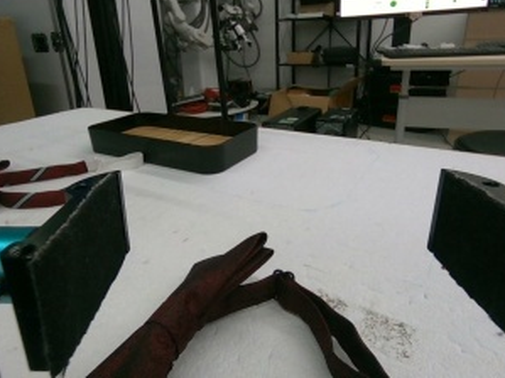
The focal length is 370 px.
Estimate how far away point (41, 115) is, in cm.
242.6
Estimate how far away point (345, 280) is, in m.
0.206
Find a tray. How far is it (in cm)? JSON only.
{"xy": [171, 144], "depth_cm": 37.7}
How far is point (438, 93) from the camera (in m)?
2.378
